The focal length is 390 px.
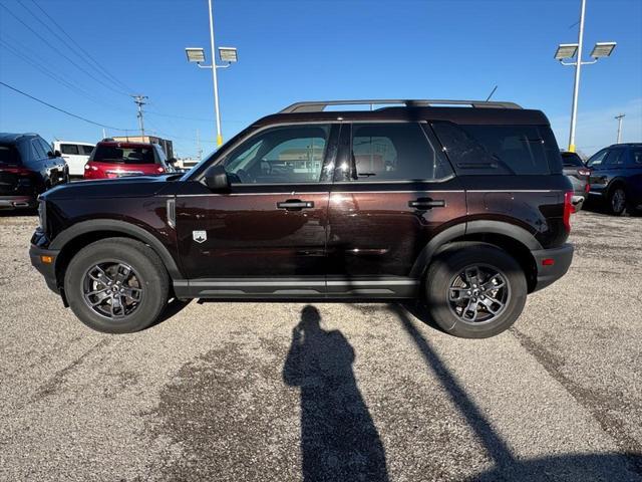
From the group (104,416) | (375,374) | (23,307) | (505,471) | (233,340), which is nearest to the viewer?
(505,471)

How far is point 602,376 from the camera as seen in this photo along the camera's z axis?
2.83m

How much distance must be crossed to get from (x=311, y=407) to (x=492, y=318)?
72.6 inches

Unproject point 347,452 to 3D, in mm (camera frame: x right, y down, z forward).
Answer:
(142, 1131, 2096)

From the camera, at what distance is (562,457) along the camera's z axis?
6.75ft

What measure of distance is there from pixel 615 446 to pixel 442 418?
0.89 metres

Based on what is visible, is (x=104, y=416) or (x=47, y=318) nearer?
(x=104, y=416)

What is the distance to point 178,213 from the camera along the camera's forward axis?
10.9 feet

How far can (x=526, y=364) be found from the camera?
9.84 feet

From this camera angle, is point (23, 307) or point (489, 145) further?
point (23, 307)

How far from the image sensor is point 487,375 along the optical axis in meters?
2.84

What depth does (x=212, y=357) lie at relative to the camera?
3.11m

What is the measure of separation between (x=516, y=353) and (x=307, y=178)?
7.37 ft

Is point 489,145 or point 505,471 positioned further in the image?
point 489,145

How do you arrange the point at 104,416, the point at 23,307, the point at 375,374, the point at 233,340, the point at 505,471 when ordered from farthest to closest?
1. the point at 23,307
2. the point at 233,340
3. the point at 375,374
4. the point at 104,416
5. the point at 505,471

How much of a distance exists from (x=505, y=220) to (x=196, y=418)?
2804mm

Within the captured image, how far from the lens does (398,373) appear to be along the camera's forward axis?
113 inches

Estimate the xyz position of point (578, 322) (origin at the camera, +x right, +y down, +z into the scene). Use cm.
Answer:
(249, 79, 379)

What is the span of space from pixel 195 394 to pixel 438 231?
226 centimetres

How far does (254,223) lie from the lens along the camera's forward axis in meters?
3.30

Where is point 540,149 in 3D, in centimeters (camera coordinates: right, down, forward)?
(190, -79, 338)

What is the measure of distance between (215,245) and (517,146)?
2752 millimetres

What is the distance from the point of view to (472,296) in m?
3.42
